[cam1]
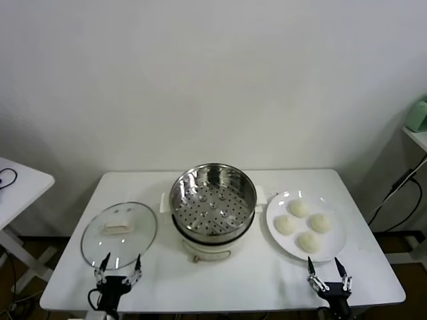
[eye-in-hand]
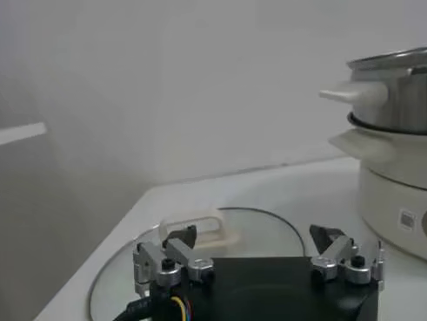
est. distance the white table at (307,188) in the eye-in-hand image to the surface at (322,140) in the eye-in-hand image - 17.6 centimeters
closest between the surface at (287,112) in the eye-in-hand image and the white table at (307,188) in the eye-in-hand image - the white table at (307,188) in the eye-in-hand image
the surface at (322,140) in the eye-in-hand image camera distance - 65.5 centimeters
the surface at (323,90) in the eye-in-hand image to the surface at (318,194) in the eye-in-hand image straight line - 22.5 centimeters
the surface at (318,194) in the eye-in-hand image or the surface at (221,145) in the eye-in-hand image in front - the surface at (318,194) in the eye-in-hand image
